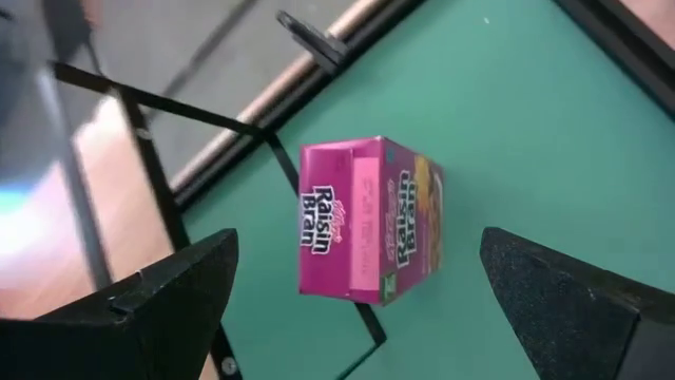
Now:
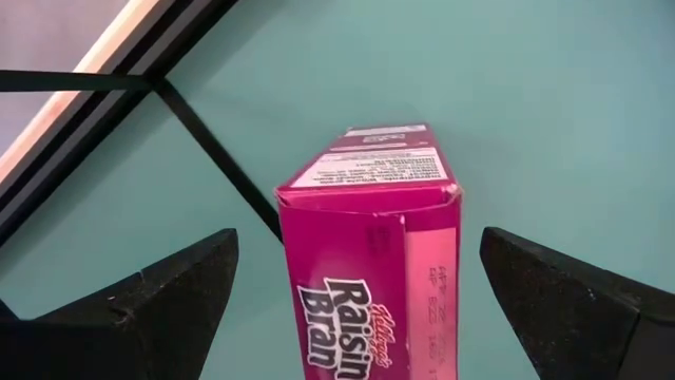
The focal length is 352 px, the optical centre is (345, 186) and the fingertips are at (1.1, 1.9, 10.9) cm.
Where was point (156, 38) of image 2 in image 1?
[276, 106]
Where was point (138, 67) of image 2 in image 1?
[262, 124]
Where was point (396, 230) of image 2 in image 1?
[348, 156]
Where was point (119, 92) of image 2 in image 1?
[248, 136]
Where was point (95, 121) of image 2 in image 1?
[232, 153]
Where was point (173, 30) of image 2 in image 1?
[287, 101]
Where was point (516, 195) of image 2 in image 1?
[514, 220]
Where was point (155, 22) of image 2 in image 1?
[277, 97]
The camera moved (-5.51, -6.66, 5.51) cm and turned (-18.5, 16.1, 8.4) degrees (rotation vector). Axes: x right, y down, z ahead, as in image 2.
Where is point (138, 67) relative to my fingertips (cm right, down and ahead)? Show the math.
In image 1: (262, 124)
Lens distortion: small
Corrected for the turn = (262, 124) rotated by (18.5, -16.1, -8.4) degrees = (107, 3)
Parallax in y = 3 - 67 = -64 px
Pixels from centre = 3 - 186 = -183 px
Depth = (focal length * move down - pixels from centre * move ahead) / parallax = (352 * (-6.66) - (-183) * 5.51) / (-64) = (-2344.32 - (-1008.33)) / (-64) = -1335.99 / (-64) = 20.9 cm
Right of the camera: about -12.5 cm
Down from the camera: about -7.1 cm
From the fingertips = (right, down, depth) - fingertips = (-12.5, -7.1, 20.9) - (1.1, 1.9, 10.9) = (-13.6, -9.0, 10.0) cm
Between the fingers? no
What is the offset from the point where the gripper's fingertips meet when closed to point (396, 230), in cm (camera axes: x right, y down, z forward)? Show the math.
In image 1: (348, 156)
Lens distortion: small
Corrected for the turn = (348, 156) rotated by (18.5, -16.1, -8.4) degrees = (228, 37)
Parallax in y = 37 - 230 = -193 px
Pixels from centre = 37 - 186 = -149 px
Depth = (focal length * move down - pixels from centre * move ahead) / parallax = (352 * (-6.66) - (-149) * 5.51) / (-193) = (-2344.32 - (-820.99)) / (-193) = -1523.33 / (-193) = 7.9 cm
Right of the camera = (x - centre x) * depth / focal length = (396 - 345) * 7.9 / 352 = 1.1 cm
Down from the camera = (y - centre y) * depth / focal length = (230 - 186) * 7.9 / 352 = 1.0 cm
From the fingertips = (right, down, depth) - fingertips = (1.1, 1.0, 7.9) - (1.1, 1.9, 10.9) = (0.0, -0.9, -3.0) cm
Between the fingers? no
